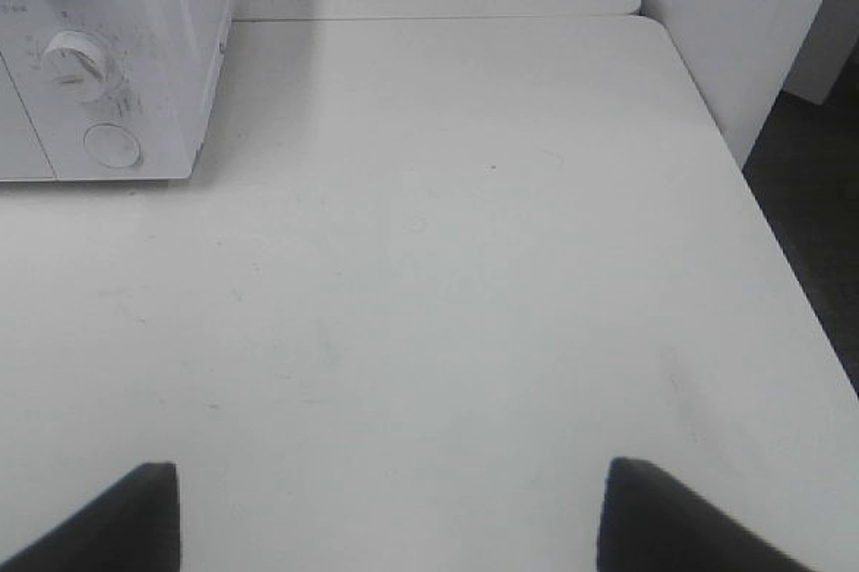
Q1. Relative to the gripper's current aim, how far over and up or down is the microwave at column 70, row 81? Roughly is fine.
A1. Left by 18 centimeters and up by 5 centimeters.

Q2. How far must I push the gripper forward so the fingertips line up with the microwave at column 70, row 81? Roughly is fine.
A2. 36 centimeters.

